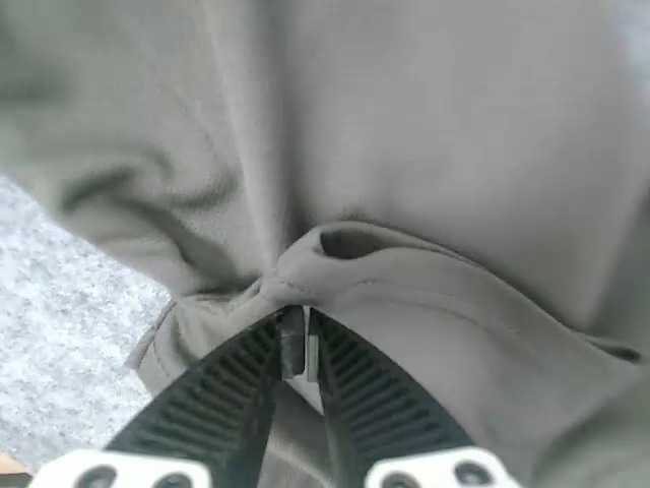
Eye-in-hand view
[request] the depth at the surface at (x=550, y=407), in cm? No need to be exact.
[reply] 15 centimetres.
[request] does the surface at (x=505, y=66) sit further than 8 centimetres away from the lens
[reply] Yep.
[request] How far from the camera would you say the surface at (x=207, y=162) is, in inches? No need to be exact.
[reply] 5 inches.
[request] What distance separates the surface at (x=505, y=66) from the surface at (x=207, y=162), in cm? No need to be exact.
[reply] 8 centimetres.
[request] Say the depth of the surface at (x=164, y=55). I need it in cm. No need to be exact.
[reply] 12 centimetres.
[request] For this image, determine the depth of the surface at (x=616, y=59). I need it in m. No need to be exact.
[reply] 0.11 metres.
